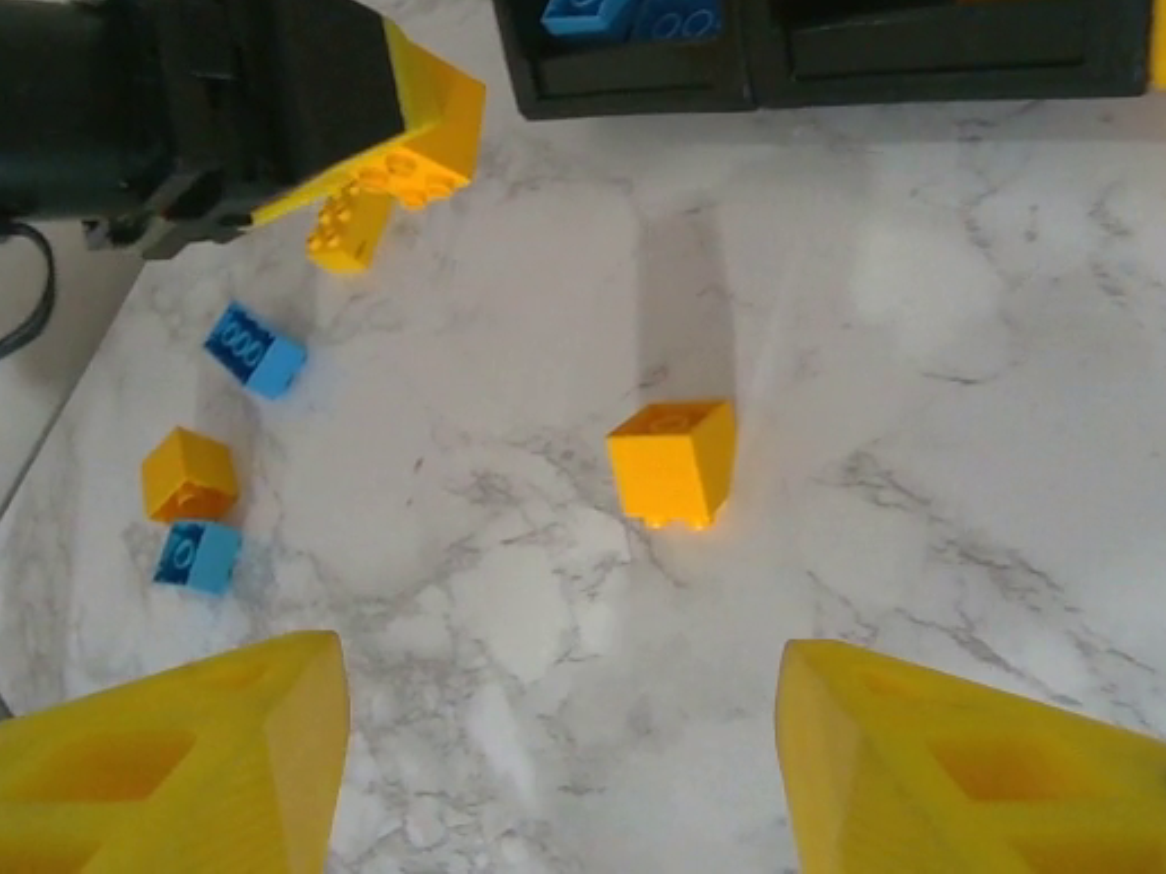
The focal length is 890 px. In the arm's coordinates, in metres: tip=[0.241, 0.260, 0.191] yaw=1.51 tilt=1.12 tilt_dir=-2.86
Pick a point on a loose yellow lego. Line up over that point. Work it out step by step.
Loose yellow lego: at (674, 466)
Spot straight below the gripper: (984, 820)
Gap right in the image ≈ -0.061 m
Gap up in the image ≈ 0.099 m
Image right, in the arm's axes = (cos(yaw), sin(yaw)) = (cos(1.51), sin(1.51)) = (0.061, 0.998)
Image up, in the arm's axes = (-sin(yaw), cos(yaw)) = (-0.998, 0.061)
Move = gap right × image right + gap up × image up = -0.061 × (0.061, 0.998) + 0.099 × (-0.998, 0.061) = (-0.103, -0.055) m
Target = tip + move = (0.241, 0.260) + (-0.103, -0.055) = (0.138, 0.205) m
Length of the move = √((-0.103)² + (-0.055)²) = 0.117 m
Lined up before moving (within 0.02 m)? 0.117 ≥ 0.02, so no
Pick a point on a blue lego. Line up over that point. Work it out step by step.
Blue lego: at (256, 348)
Spot straight below the gripper: (984, 820)
Gap right in the image ≈ -0.292 m
Gap up in the image ≈ 0.227 m
Image right, in the arm's axes = (cos(yaw), sin(yaw)) = (cos(1.51), sin(1.51)) = (0.061, 0.998)
Image up, in the arm's axes = (-sin(yaw), cos(yaw)) = (-0.998, 0.061)
Move = gap right × image right + gap up × image up = -0.292 × (0.061, 0.998) + 0.227 × (-0.998, 0.061) = (-0.244, -0.278) m
Target = tip + move = (0.241, 0.260) + (-0.244, -0.278) = (-0.003, -0.018) m
Length of the move = √((-0.244)² + (-0.278)²) = 0.370 m
Lined up before moving (within 0.02 m)? 0.370 ≥ 0.02, so no
